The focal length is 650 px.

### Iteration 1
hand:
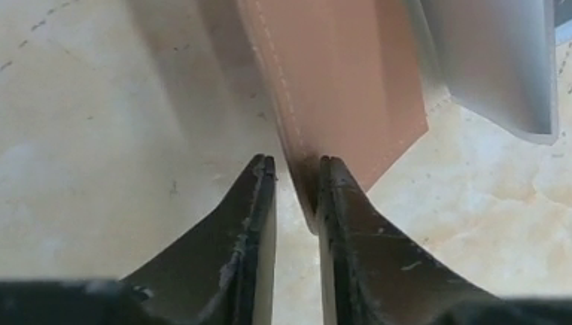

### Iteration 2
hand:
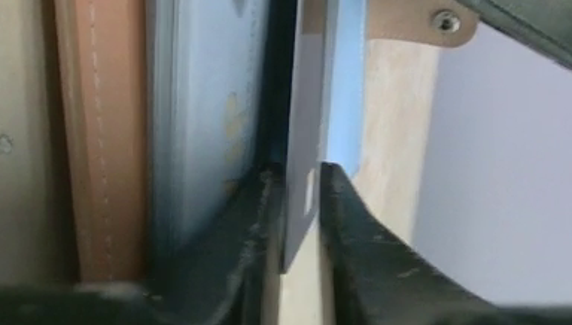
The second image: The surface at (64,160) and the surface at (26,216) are 10 mm apart.

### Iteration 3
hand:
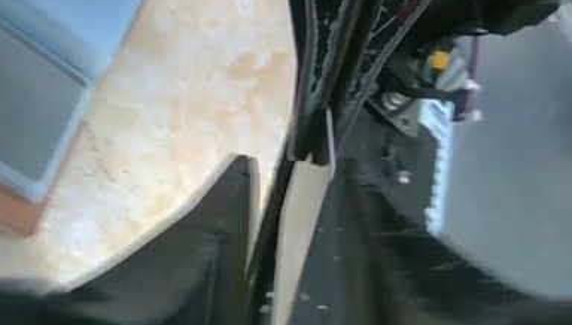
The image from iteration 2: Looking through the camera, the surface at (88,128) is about 85 mm away.
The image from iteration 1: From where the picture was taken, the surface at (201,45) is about 167 mm away.

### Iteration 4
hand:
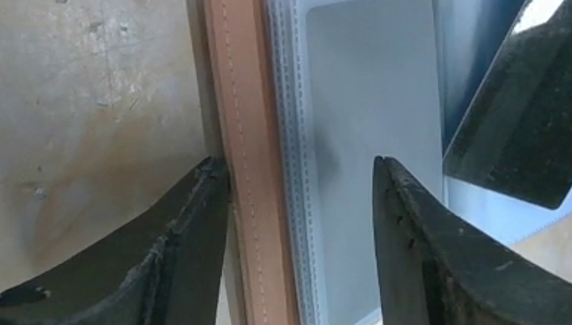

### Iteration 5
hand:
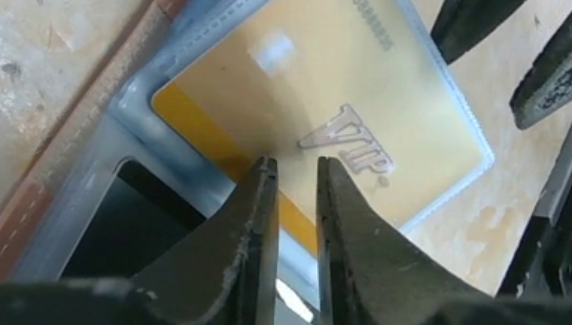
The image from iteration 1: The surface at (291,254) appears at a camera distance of 187 mm.
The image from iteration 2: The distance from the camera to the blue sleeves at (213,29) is 103 mm.

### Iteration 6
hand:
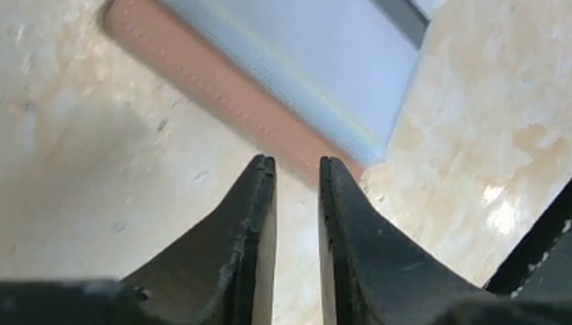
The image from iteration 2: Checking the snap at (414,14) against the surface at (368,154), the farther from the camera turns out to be the surface at (368,154).
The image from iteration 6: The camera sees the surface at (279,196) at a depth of 207 mm.
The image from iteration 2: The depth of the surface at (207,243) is 96 mm.
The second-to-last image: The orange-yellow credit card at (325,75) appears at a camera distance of 139 mm.
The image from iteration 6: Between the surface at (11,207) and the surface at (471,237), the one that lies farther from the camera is the surface at (471,237).
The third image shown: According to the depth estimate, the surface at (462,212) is 484 mm from the camera.
